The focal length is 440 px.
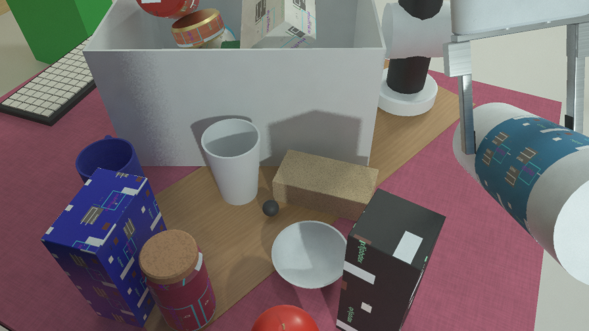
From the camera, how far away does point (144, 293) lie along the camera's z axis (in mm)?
532

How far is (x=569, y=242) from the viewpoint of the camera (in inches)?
11.28

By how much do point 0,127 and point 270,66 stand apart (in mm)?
563

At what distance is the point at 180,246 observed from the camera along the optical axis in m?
0.469

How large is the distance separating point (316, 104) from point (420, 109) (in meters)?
0.259

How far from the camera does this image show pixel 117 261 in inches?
18.08

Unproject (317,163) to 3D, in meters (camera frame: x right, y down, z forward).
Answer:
(0.036, -0.003, 0.671)

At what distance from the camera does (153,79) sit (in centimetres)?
60.8

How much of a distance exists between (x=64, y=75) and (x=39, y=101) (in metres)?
0.088

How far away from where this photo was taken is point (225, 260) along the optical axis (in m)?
0.608

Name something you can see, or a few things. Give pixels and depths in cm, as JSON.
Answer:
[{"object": "box", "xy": [324, 184], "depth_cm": 64.1}, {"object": "cup", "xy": [235, 169], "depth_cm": 60.4}]

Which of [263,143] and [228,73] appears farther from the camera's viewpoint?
[263,143]

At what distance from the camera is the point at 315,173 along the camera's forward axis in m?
0.658

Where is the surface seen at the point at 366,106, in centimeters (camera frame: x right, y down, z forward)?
(10.5, -8.6, 63.9)

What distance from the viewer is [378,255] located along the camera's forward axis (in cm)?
39.2

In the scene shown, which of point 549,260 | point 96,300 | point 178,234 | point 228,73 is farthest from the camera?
point 549,260

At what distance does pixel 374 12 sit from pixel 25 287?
61.7cm

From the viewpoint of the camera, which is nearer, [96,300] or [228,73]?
[96,300]
